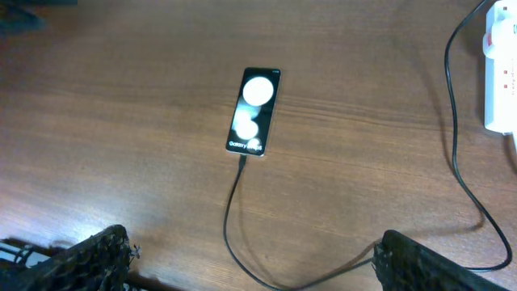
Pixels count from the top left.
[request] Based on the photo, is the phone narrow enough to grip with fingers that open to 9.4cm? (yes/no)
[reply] Yes.
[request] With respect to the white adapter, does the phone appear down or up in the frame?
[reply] Down.
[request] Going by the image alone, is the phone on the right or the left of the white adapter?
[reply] Left.
